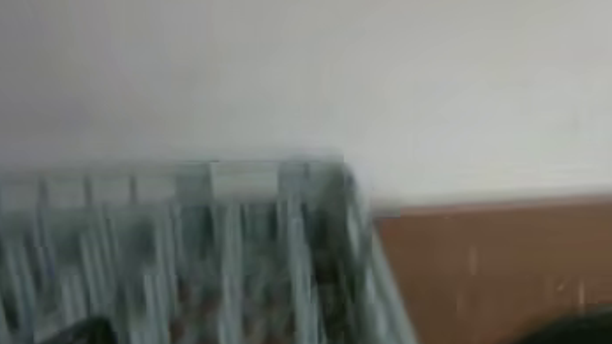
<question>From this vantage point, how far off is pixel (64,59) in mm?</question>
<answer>598</answer>
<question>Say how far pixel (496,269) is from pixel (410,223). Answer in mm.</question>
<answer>124</answer>
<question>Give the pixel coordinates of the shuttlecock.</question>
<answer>Not found</answer>
